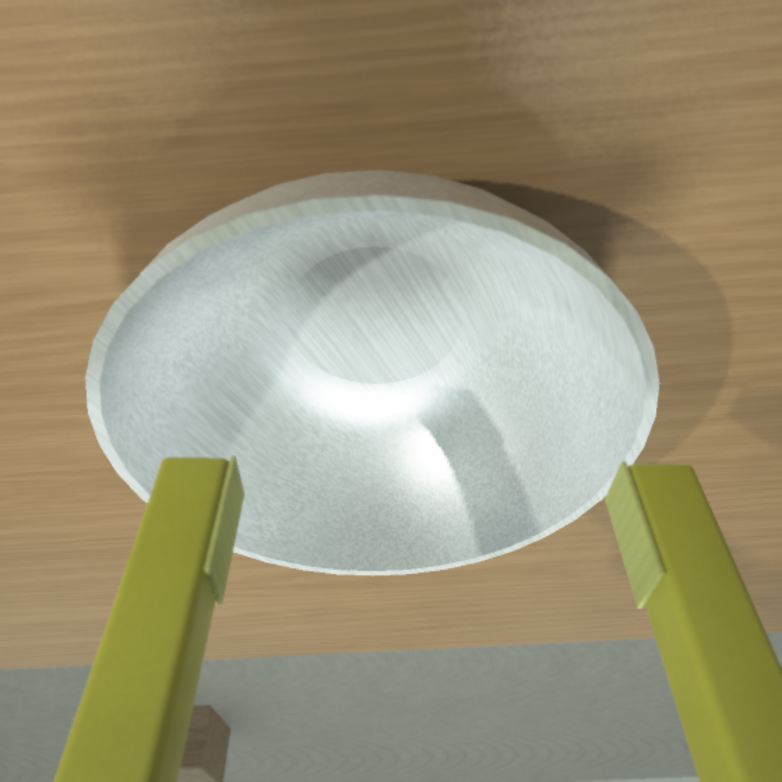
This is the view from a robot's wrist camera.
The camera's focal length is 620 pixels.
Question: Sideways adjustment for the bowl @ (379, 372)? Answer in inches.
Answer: About 0.4 in to the left.

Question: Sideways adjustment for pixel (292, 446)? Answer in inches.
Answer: About 1.6 in to the left.

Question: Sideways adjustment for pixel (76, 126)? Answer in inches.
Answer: About 3.3 in to the left.

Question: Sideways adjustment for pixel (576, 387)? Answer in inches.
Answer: About 1.8 in to the right.

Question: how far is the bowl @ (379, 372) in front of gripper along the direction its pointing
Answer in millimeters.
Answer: Roughly 74 mm ahead of the tips.

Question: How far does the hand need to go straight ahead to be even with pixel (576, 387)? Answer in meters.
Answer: Approx. 0.051 m.

